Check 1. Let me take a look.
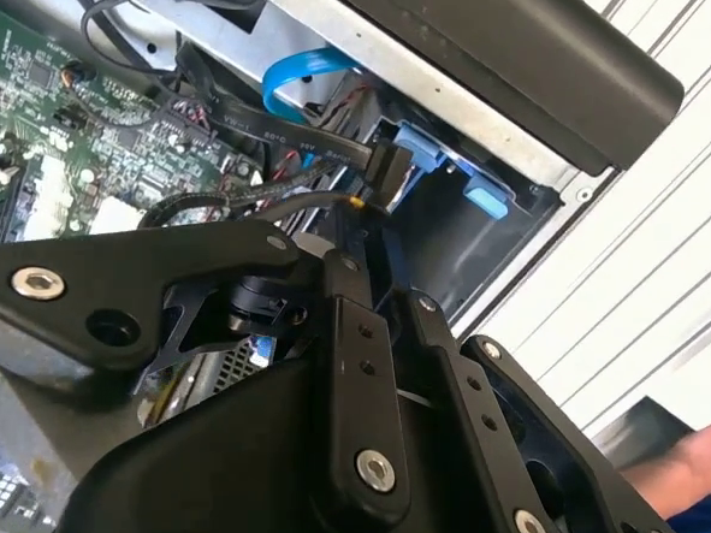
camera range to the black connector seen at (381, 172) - 13.0 cm.
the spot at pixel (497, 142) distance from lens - 15.1 cm.
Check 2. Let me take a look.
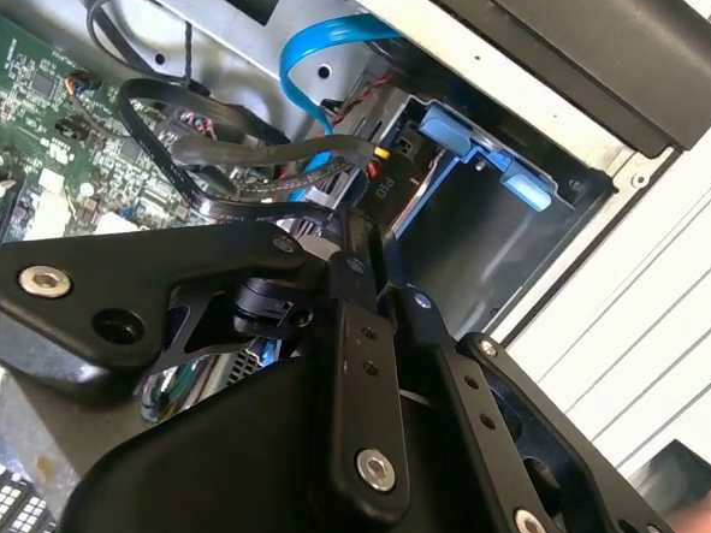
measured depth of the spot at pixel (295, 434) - 7.5 cm.
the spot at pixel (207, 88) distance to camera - 27.4 cm.
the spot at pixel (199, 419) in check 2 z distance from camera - 6.9 cm.
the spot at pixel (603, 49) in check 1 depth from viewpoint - 14.2 cm.
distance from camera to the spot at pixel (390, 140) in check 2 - 15.3 cm.
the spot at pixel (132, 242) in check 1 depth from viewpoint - 8.7 cm.
